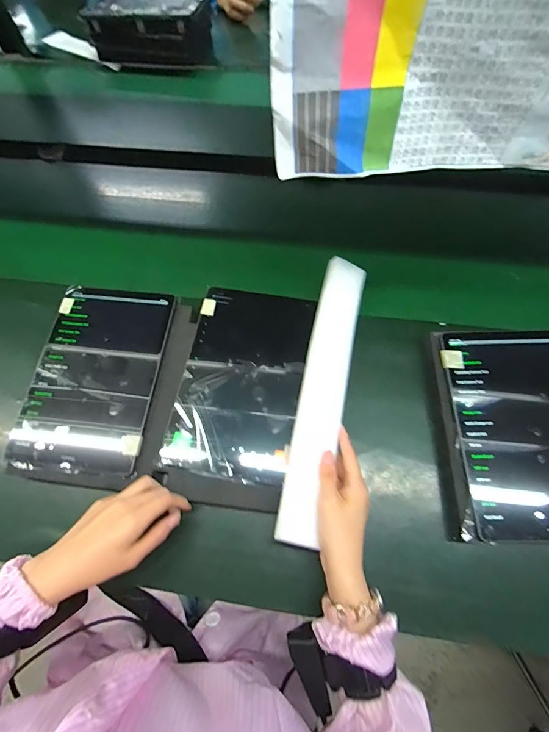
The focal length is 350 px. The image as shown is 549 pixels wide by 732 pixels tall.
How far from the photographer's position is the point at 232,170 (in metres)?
0.741

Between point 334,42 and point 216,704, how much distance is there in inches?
19.18

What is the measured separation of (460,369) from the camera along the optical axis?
47.0 cm

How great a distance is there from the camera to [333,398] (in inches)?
18.02

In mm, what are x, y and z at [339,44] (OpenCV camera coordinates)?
(44, -219, 242)

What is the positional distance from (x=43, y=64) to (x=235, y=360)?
99.5cm

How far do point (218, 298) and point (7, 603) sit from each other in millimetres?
408

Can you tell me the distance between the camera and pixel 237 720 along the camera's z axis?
253 millimetres

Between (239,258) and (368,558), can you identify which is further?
(239,258)

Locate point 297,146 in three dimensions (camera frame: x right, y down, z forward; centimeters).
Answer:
(1.9, -17.9, 28.9)

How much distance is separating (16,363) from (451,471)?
0.671 meters

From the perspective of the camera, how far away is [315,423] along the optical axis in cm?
43.8

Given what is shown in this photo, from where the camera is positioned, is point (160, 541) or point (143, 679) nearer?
point (143, 679)

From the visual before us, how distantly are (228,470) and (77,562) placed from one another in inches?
6.79

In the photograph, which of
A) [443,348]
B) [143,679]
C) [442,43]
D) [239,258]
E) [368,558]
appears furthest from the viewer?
[239,258]

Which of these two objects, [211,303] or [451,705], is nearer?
[211,303]

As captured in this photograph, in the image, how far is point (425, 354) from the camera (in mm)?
530

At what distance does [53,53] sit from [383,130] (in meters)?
1.090

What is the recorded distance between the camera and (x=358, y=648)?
0.309 m

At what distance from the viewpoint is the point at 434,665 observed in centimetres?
109.0

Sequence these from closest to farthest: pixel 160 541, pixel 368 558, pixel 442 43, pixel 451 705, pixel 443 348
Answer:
1. pixel 442 43
2. pixel 160 541
3. pixel 368 558
4. pixel 443 348
5. pixel 451 705

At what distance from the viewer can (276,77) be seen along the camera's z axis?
254mm

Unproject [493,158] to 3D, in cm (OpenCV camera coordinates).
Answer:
(18.5, -17.6, 30.0)
